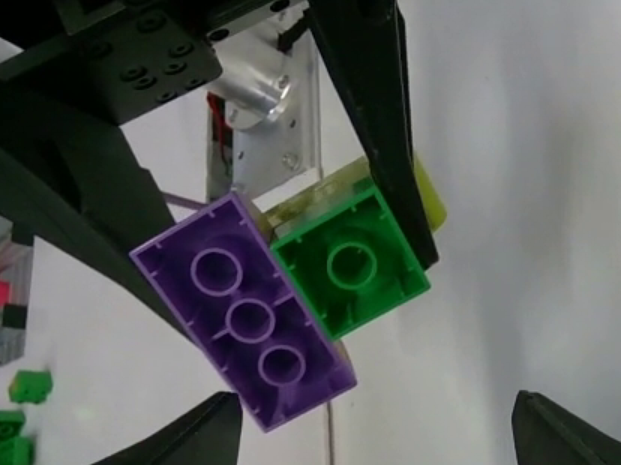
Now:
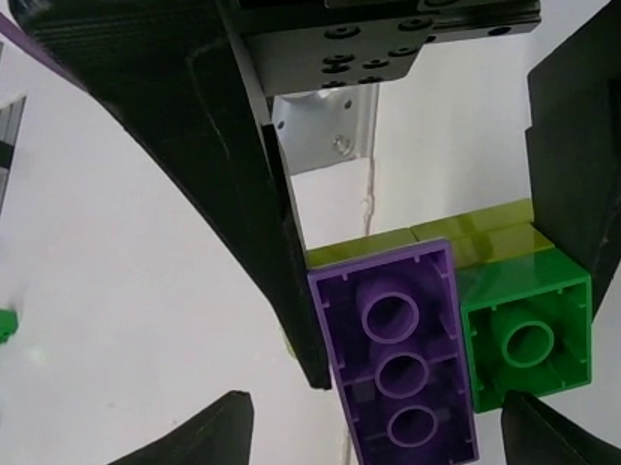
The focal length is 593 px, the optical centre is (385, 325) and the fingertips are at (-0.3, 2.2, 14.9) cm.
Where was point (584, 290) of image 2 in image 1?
[377, 202]
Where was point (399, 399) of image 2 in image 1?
[257, 343]
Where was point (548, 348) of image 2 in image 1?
[373, 267]
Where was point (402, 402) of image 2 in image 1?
[263, 346]
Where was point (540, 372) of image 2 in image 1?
[387, 294]
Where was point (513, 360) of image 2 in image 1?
[344, 284]
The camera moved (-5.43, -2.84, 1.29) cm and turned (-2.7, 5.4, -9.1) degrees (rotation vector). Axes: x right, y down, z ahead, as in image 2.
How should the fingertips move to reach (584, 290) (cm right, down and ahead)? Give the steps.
Match in image 1: (377, 202)
Lens distortion: small
Corrected for the turn = (377, 202) rotated by (2.7, -5.4, 9.1) degrees = (343, 168)
Disparity in x = 343 - 584 = -241 px
Pixels from centre = 343 - 385 = -42 px
Depth = (focal length * move right - pixels from centre * move ahead) / disparity = (593 * (-5.43) - (-42) * 1.29) / (-241) = (-3219.99 - (-54.18)) / (-241) = -3165.81 / (-241) = 13.1 cm
Right of the camera = (x - centre x) * depth / focal length = (584 - 385) * 13.1 / 593 = 4.4 cm
Down from the camera = (y - centre y) * depth / focal length = (290 - 325) * 13.1 / 593 = -0.8 cm
From the fingertips = (right, down, depth) - fingertips = (4.4, -0.8, 13.1) - (-0.3, 2.2, 14.9) = (4.7, -3.0, -1.8) cm
Between the fingers? no
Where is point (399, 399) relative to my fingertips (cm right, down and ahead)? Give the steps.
Match in image 1: (257, 343)
Lens distortion: small
Corrected for the turn = (257, 343) rotated by (2.7, -5.4, 9.1) degrees = (198, 290)
Disparity in x = 198 - 399 = -201 px
Pixels from centre = 198 - 385 = -187 px
Depth = (focal length * move right - pixels from centre * move ahead) / disparity = (593 * (-5.43) - (-187) * 1.29) / (-201) = (-3219.99 - (-241.23)) / (-201) = -2978.76 / (-201) = 14.8 cm
Right of the camera = (x - centre x) * depth / focal length = (399 - 385) * 14.8 / 593 = 0.3 cm
Down from the camera = (y - centre y) * depth / focal length = (399 - 325) * 14.8 / 593 = 1.8 cm
From the fingertips = (right, down, depth) - fingertips = (0.3, 1.8, 14.8) - (-0.3, 2.2, 14.9) = (0.6, -0.4, -0.1) cm
Between the fingers? yes
